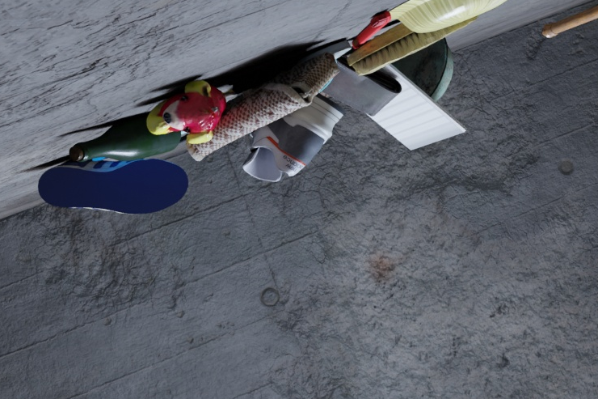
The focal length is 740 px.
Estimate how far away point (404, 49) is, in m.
0.978
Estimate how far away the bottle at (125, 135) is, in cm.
94.1
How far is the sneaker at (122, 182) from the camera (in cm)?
122.8
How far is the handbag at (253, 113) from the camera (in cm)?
90.6
